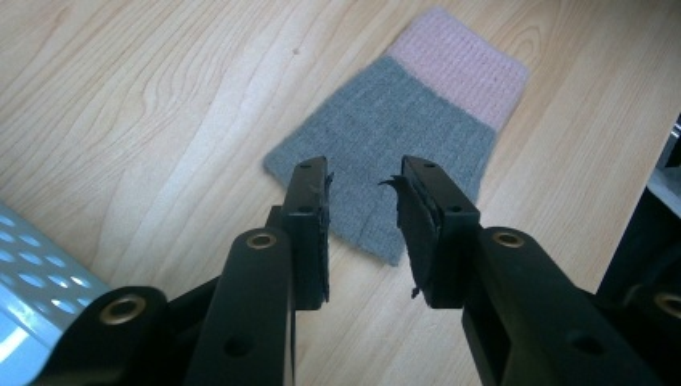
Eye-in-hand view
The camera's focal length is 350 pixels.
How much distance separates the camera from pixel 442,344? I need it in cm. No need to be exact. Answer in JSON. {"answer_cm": 19}
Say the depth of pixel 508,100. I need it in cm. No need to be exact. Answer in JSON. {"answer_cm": 23}
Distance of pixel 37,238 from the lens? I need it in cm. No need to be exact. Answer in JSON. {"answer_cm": 16}
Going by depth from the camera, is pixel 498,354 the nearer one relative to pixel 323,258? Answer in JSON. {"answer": true}
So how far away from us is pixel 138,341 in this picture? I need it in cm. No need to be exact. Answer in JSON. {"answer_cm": 5}
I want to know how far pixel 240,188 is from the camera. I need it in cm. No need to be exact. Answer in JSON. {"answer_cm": 19}
